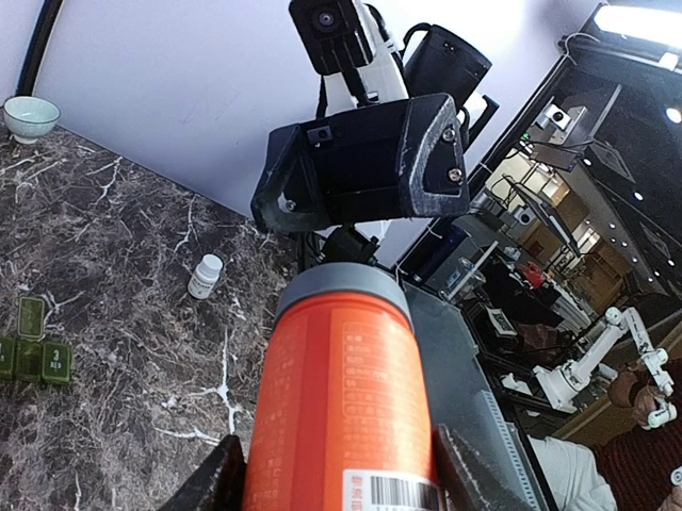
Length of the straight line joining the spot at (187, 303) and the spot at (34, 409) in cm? 25.2 cm.
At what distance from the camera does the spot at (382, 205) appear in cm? 21.5 cm.
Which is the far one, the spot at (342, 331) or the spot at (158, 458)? The spot at (158, 458).
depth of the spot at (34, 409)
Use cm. 23.5 cm.
